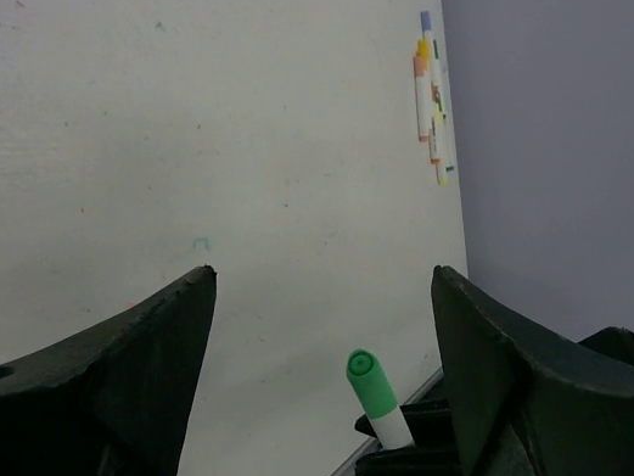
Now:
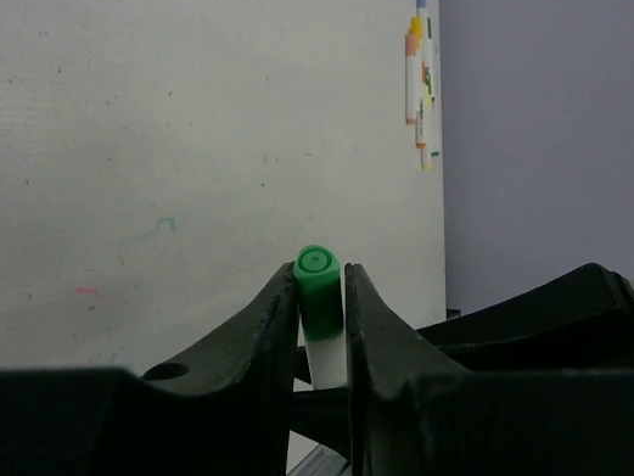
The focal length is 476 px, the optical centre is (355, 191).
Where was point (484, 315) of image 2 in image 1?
moved
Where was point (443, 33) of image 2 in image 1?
[450, 53]
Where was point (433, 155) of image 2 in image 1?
[449, 169]
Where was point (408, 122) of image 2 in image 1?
[421, 139]
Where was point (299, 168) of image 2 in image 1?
[319, 188]
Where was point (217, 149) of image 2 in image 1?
[243, 174]
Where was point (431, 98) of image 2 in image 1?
[442, 115]
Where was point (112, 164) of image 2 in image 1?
[152, 192]
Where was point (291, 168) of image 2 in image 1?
[311, 188]
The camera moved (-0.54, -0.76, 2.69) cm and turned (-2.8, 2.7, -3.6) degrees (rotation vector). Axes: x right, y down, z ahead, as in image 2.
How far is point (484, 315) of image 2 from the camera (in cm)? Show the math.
Match in image 1: it moved, so can't triangulate
Depth by eye ≈ 17.7 cm
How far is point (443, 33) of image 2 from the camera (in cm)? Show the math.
Match in image 1: (450, 53)
Lens distortion: small
Corrected for the turn = (450, 53) rotated by (2.8, -2.7, 3.6) degrees = (437, 34)
Shift in x = 437 - 443 = -6 px, too small to triangulate
Depth by eye ≈ 81.4 cm
